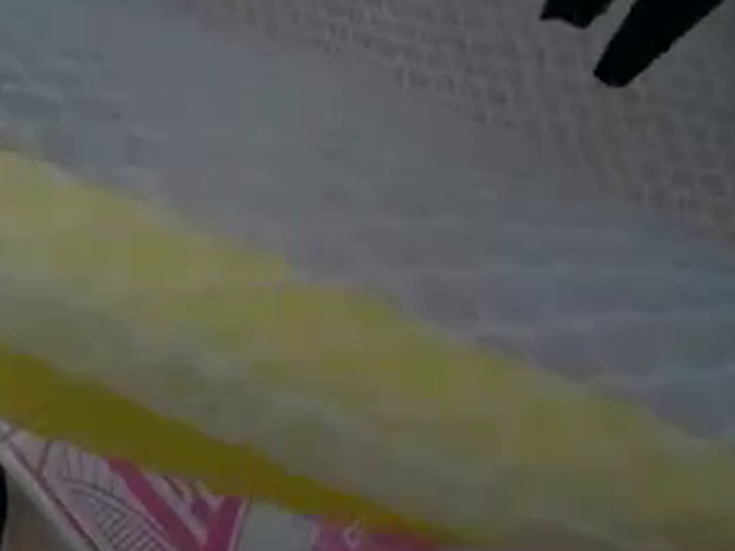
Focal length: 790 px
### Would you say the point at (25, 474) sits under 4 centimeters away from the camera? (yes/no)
no

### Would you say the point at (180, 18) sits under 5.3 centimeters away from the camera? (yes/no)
no

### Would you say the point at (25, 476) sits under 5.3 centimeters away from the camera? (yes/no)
no

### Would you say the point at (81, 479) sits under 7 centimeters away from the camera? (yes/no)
no

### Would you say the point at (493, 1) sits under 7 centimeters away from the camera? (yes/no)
no

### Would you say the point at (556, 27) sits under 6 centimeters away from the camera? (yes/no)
no

